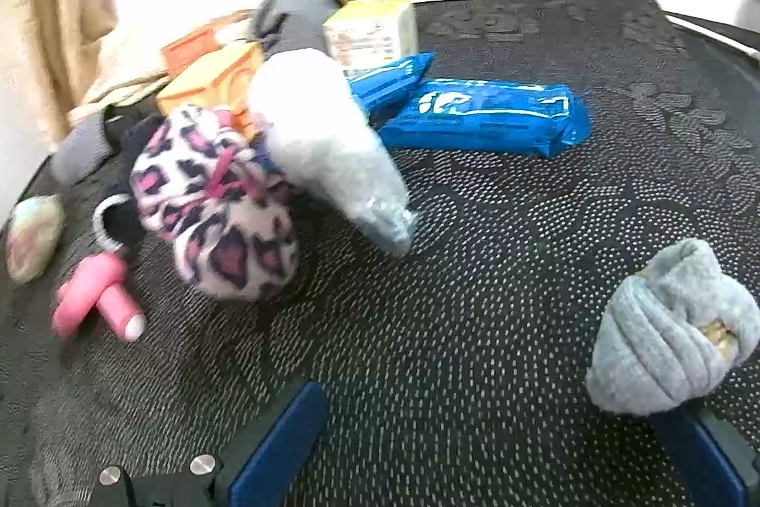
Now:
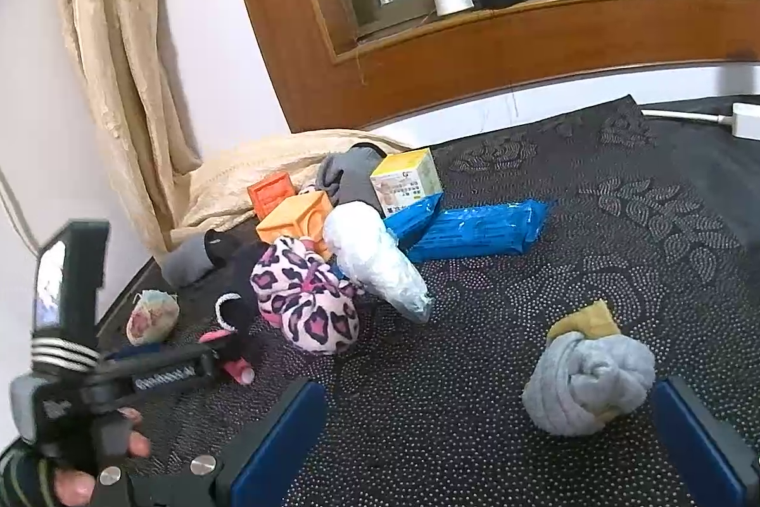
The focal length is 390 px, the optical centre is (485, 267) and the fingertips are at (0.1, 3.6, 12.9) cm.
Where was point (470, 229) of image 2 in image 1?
[476, 111]
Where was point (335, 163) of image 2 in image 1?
[278, 6]
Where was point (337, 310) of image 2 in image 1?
[264, 230]
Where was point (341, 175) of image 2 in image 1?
[283, 22]
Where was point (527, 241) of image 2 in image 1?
[561, 141]
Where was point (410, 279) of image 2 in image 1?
[386, 183]
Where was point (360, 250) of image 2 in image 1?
[306, 132]
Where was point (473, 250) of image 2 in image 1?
[476, 142]
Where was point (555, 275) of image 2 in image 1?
[598, 199]
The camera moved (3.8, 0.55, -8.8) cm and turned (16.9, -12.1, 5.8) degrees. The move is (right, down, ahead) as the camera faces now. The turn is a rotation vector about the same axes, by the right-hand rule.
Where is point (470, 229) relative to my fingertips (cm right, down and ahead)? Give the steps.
Same point in image 1: (476, 111)
Lens distortion: small
Corrected for the turn = (476, 111) rotated by (-16.9, 12.1, -5.8) degrees = (548, 230)
Parallax in x = 548 - 470 = 78 px
Pixels from centre = 548 - 485 = 63 px
Depth = (focal length · move right - pixels from centre · move ahead) / parallax = (390 · 3.8 - 63 · (-8.8)) / 78 = (1482 - (-554.4)) / 78 = 2036.4 / 78 = 26.1 cm
Right of the camera = (x - centre x) · depth / focal length = (470 - 485) · 26.1 / 390 = -1.0 cm
Down from the camera = (y - centre y) · depth / focal length = (229 - 267) · 26.1 / 390 = -2.5 cm
Offset = (right, down, depth) - fingertips = (-1.0, -2.5, 26.1) - (0.1, 3.6, 12.9) = (-1.1, -6.1, 13.2) cm
Between the fingers? no
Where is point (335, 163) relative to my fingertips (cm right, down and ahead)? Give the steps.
Same point in image 1: (278, 6)
Lens distortion: too large to triangulate
Depth ≈ 31.3 cm
Right of the camera ≈ -13.0 cm
Down from the camera ≈ -9.0 cm
Offset = (right, down, depth) - fingertips = (-13.0, -9.0, 31.3) - (0.1, 3.6, 12.9) = (-13.1, -12.6, 18.4) cm
Between the fingers? no
